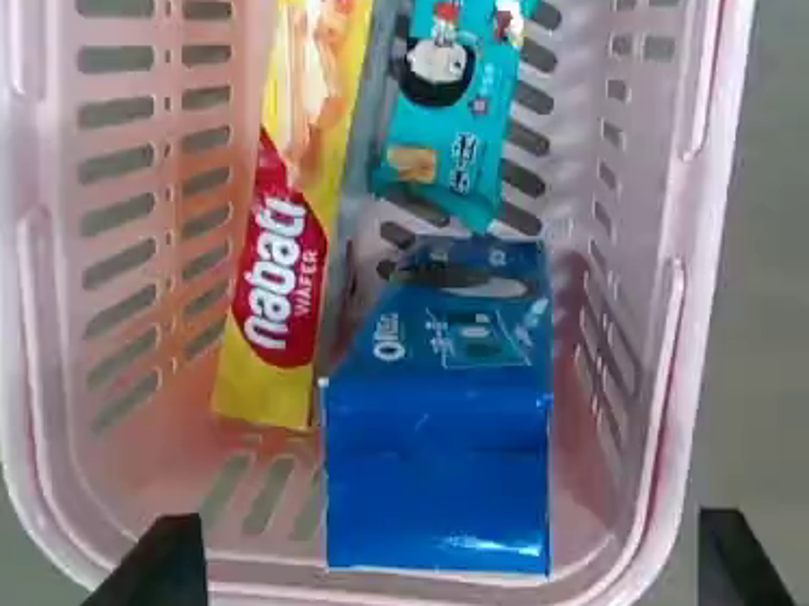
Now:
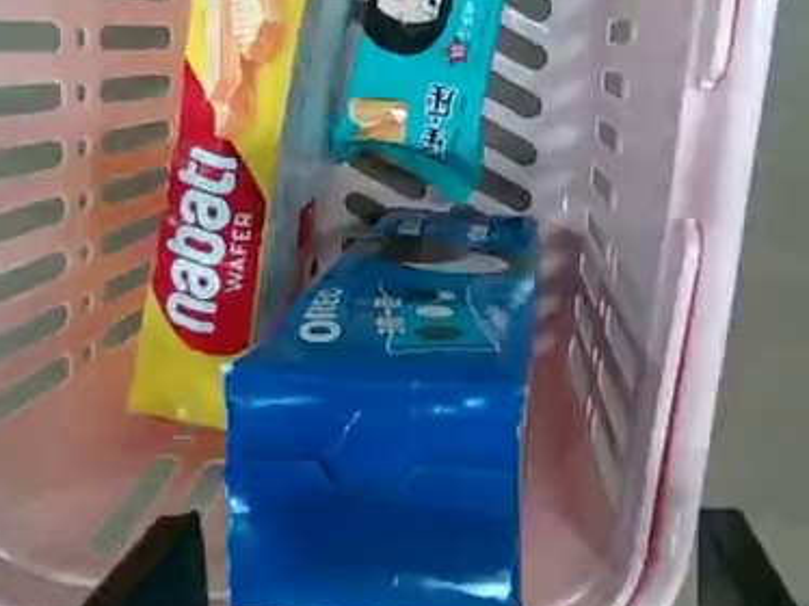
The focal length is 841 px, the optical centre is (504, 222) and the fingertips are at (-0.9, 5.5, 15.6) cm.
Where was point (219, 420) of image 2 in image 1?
[296, 422]
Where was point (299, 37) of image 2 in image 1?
[355, 107]
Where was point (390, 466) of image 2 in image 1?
[448, 455]
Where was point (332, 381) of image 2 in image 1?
[402, 391]
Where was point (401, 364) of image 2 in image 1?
[455, 377]
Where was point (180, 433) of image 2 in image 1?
[251, 432]
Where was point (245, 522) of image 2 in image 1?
[338, 501]
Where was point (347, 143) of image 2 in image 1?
[385, 184]
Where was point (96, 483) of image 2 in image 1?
[188, 473]
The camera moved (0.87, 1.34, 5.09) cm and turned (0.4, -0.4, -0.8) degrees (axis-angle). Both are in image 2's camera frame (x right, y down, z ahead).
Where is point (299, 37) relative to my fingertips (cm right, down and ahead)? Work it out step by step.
Match in image 1: (355, 107)
Lens distortion: small
Without the rotation = (355, 107) rotated by (-0.4, 0.4, 0.8) degrees = (363, 111)
Disparity in y = 111 - 37 = 74 px
Pixels from centre = 111 - 222 = -111 px
Depth = (focal length * move down - pixels from centre * move ahead) / disparity = (841 * 1.34 - (-111) * 5.09) / 74 = (1126.94 - (-564.99)) / 74 = 1691.93 / 74 = 22.9 cm
Right of the camera = (x - centre x) * depth / focal length = (299 - 504) * 22.9 / 841 = -5.6 cm
Down from the camera = (y - centre y) * depth / focal length = (37 - 222) * 22.9 / 841 = -5.0 cm
From the fingertips = (right, down, depth) - fingertips = (-5.6, -5.0, 22.9) - (-0.9, 5.5, 15.6) = (-4.7, -10.5, 7.3) cm
Between the fingers? no
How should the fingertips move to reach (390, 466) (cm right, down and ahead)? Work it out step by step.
Match in image 1: (448, 455)
Lens distortion: small
Without the rotation = (448, 455) rotated by (-0.4, 0.4, 0.8) degrees = (450, 460)
Disparity in x = 450 - 390 = 60 px
Pixels from centre = 450 - 504 = -54 px
Depth = (focal length * move right - pixels from centre * move ahead) / disparity = (841 * 0.87 - (-54) * 5.09) / 60 = (731.67 - (-274.86)) / 60 = 1006.53 / 60 = 16.8 cm
Right of the camera = (x - centre x) * depth / focal length = (390 - 504) * 16.8 / 841 = -2.3 cm
Down from the camera = (y - centre y) * depth / focal length = (466 - 222) * 16.8 / 841 = 4.9 cm
From the fingertips = (right, down, depth) - fingertips = (-2.3, 4.9, 16.8) - (-0.9, 5.5, 15.6) = (-1.4, -0.6, 1.2) cm
Between the fingers? maybe
